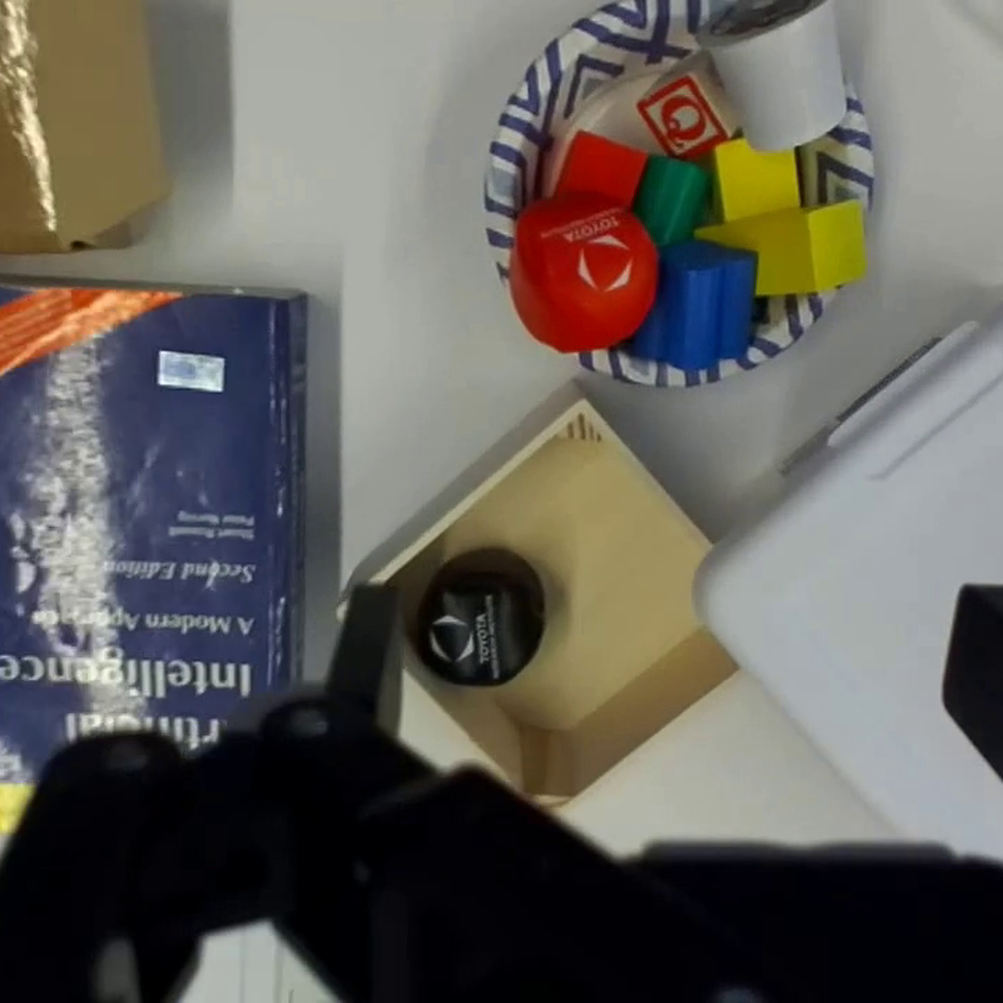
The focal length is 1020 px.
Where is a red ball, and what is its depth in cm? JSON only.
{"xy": [585, 273], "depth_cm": 36.8}
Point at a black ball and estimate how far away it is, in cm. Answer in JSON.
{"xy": [481, 620], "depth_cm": 41.3}
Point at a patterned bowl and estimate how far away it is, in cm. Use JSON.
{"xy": [514, 173], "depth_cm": 40.0}
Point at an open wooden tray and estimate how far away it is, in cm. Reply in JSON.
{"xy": [627, 557], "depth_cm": 46.5}
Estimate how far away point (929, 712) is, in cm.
36.1
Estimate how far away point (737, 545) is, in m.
0.344
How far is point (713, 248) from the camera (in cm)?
40.2
